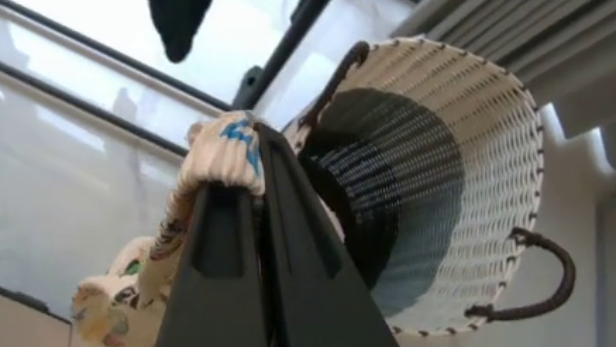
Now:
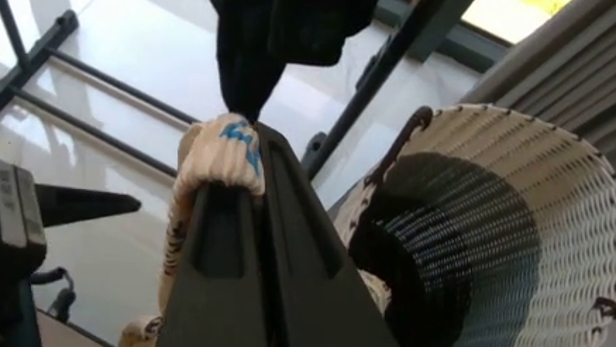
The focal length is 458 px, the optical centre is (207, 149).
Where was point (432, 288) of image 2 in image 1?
[362, 220]
